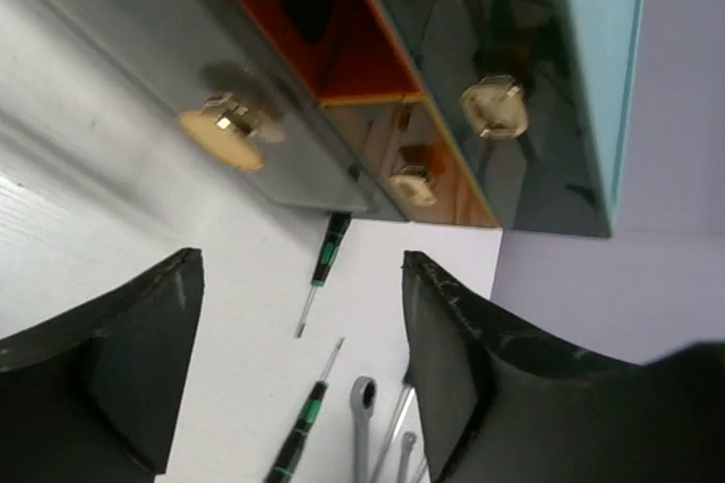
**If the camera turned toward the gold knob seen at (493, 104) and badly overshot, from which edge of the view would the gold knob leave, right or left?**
left

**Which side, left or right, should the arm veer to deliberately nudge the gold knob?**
right

